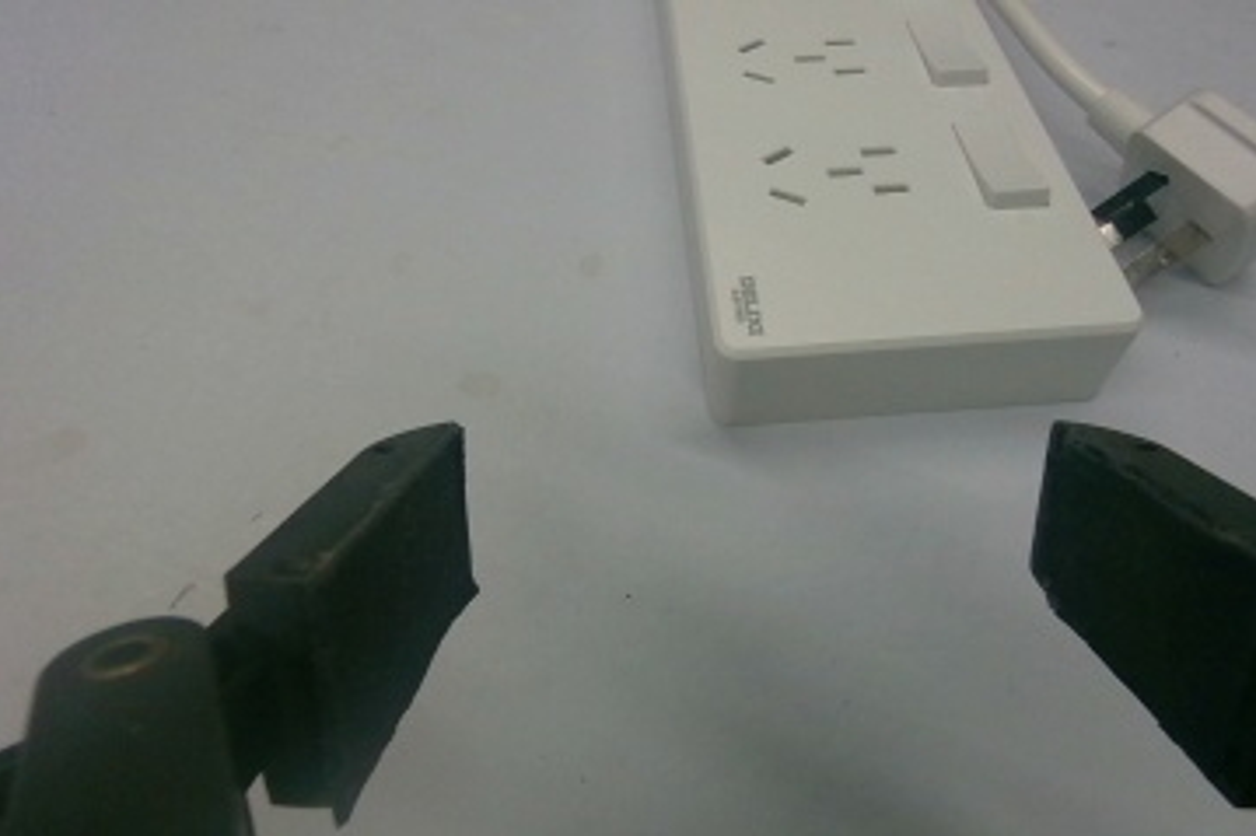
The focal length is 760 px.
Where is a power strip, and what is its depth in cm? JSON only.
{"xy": [911, 288], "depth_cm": 15.3}
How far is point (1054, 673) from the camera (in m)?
0.135
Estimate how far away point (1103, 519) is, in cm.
8.3
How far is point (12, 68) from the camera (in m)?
0.238
